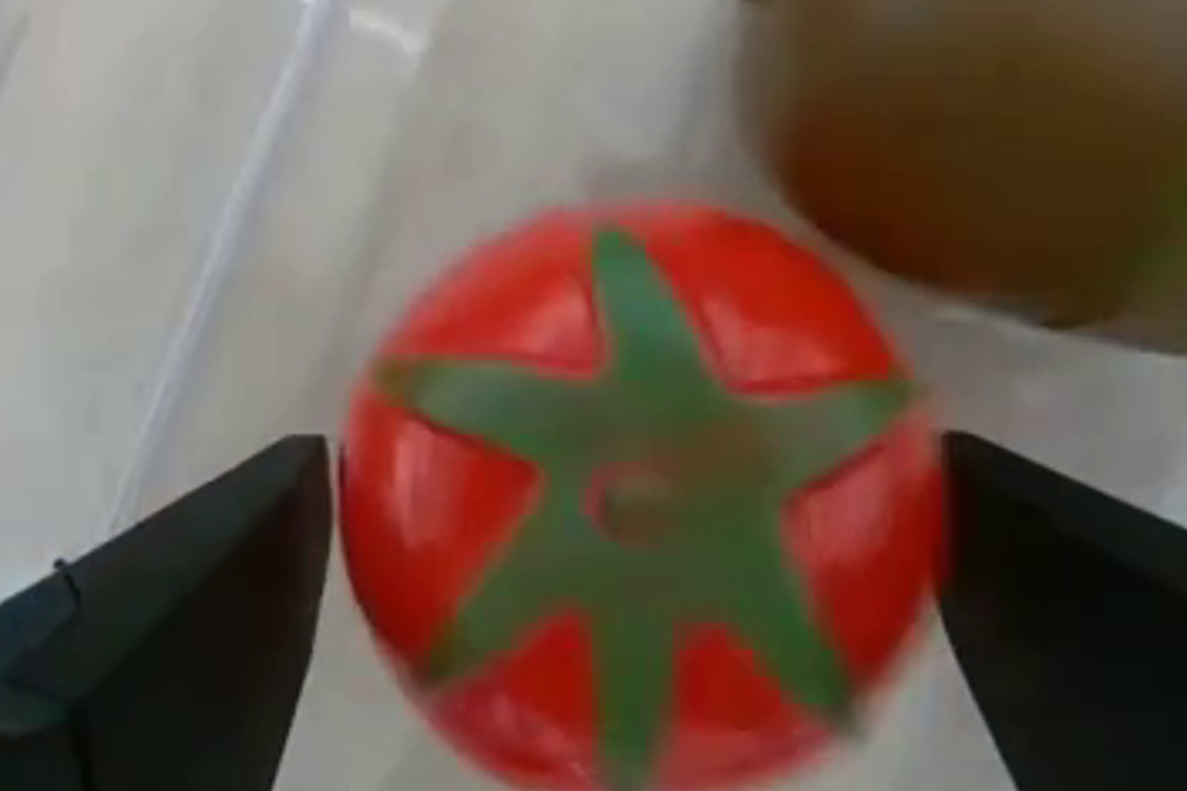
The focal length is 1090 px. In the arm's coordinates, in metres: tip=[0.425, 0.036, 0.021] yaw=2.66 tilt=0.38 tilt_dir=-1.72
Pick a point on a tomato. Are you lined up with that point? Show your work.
Tomato: at (640, 476)
Where the gripper would land: (621, 473)
Error right in the picture ~ 0.003 m
Error up in the picture ~ 0.004 m
Picture right, in the arm's axes = (cos(yaw), sin(yaw)) = (cos(2.66), sin(2.66)) = (-0.886, 0.463)
Picture up, in the arm's axes = (-sin(yaw), cos(yaw)) = (-0.463, -0.886)
Move = error right * picture right + error up * picture up = 0.003 * (-0.886, 0.463) + 0.004 * (-0.463, -0.886) = (-0.005, -0.002) m
New position = tip + move = (0.425, 0.036) + (-0.005, -0.002) = (0.420, 0.034) m
Length of the move = sqrt((-0.005)**2 + (-0.002)**2) = 0.005 m
Lined up (within 0.02 m)? 0.005 < 0.02, so yes
